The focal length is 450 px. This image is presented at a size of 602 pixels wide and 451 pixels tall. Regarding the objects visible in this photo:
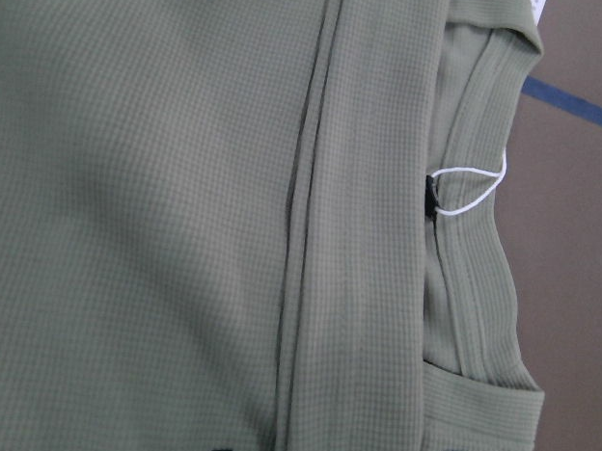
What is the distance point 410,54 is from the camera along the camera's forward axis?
0.19 metres

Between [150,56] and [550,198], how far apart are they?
7.13 inches

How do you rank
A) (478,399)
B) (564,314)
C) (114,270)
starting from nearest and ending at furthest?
(114,270) → (478,399) → (564,314)

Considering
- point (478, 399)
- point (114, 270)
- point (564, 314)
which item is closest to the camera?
point (114, 270)

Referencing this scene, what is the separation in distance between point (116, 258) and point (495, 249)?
5.63 inches

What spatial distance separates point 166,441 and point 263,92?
12.6 cm

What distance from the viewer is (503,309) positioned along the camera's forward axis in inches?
6.87

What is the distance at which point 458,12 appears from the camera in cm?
20.2

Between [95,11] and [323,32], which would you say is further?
[323,32]

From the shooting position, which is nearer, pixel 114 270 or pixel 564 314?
pixel 114 270

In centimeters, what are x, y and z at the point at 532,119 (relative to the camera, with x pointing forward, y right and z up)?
(21.1, 10.9, 5.0)

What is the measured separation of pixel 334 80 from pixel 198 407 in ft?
0.42

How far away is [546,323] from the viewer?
0.20 meters

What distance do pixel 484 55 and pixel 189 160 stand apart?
0.462ft

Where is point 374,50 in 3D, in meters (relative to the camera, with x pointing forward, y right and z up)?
(0.184, 0.030, 0.072)

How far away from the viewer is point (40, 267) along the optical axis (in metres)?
0.14

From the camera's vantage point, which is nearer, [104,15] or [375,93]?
[104,15]

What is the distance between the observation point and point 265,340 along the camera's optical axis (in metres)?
0.15

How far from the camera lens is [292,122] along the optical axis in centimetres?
17.2

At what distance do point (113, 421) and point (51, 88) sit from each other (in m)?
0.11

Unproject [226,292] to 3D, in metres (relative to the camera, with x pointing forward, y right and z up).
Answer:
(0.149, -0.025, -0.022)

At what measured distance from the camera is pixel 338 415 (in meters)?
0.16

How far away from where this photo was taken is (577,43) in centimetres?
22.7
